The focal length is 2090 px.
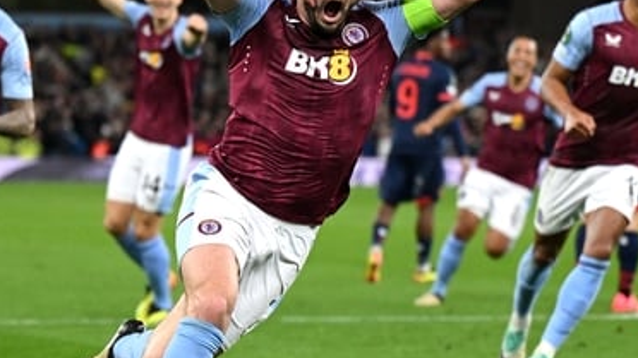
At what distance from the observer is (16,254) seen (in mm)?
23933

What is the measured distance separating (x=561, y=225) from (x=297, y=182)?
4.57 m

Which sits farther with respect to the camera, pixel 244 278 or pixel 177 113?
pixel 177 113

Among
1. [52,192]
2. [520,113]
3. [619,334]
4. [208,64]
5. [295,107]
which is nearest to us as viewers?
[295,107]

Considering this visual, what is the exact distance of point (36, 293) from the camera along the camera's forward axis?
18.9 metres

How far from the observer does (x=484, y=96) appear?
19.3m

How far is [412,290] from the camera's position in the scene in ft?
64.8

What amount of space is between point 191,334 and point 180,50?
28.7ft

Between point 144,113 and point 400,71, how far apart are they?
5690mm

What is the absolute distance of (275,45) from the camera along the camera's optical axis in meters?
8.52

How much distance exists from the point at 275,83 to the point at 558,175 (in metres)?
4.61

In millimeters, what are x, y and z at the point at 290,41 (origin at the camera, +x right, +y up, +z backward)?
(-115, 557, -8501)

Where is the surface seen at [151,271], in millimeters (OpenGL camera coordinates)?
(-1325, -734, -16573)

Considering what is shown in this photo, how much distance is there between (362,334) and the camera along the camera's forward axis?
604 inches

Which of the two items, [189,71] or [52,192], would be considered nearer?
[189,71]

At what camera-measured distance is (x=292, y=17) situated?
8.55m

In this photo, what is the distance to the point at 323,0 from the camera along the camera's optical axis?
8.29 metres

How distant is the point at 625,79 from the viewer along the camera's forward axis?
41.4 ft

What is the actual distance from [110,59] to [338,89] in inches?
1741

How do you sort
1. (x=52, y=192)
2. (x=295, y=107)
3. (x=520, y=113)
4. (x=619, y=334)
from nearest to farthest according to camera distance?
(x=295, y=107)
(x=619, y=334)
(x=520, y=113)
(x=52, y=192)

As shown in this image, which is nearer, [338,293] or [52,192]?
[338,293]

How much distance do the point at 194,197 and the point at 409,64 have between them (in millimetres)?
13861

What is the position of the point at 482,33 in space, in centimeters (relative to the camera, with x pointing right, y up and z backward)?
(444, 396, -5693)
